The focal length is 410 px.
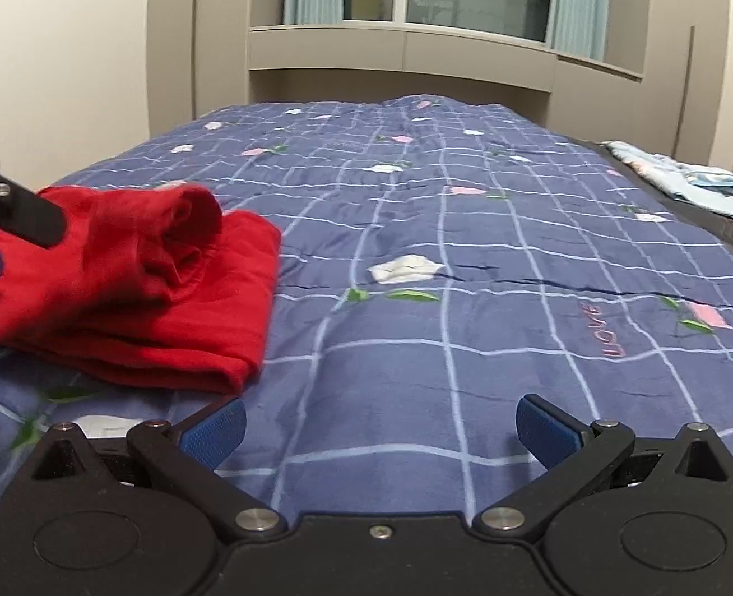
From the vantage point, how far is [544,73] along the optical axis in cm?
151.8

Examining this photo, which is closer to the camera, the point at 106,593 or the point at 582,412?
the point at 106,593

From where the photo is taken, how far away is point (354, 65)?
158.8 centimetres

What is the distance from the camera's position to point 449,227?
13.67 inches

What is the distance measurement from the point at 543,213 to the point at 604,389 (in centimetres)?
25.5

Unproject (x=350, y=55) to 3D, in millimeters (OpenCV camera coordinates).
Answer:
(-75, -1023, 1562)

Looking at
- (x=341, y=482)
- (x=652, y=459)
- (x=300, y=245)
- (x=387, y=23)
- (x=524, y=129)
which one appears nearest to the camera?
(x=652, y=459)

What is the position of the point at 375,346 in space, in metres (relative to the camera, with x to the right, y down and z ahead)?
(0.004, 0.023, 0.203)

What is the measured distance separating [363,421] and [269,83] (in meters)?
1.984

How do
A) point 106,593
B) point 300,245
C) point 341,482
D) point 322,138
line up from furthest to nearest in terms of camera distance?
point 322,138 > point 300,245 > point 341,482 > point 106,593

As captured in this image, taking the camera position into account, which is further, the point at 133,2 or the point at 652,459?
the point at 133,2

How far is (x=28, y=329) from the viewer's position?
6.17 inches

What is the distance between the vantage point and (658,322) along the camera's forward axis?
0.781ft

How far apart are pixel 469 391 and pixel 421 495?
0.061 metres

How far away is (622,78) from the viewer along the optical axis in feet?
4.802

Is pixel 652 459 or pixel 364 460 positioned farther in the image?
pixel 364 460

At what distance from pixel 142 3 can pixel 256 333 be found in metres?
2.062

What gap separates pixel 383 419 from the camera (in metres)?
0.156

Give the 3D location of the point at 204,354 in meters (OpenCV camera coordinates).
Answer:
(-0.075, 0.026, 0.182)

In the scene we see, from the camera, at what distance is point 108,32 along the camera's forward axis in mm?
1237

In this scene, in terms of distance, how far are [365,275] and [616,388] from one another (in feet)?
0.594

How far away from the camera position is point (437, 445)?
0.474ft

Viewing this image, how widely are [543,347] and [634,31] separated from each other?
217.6cm
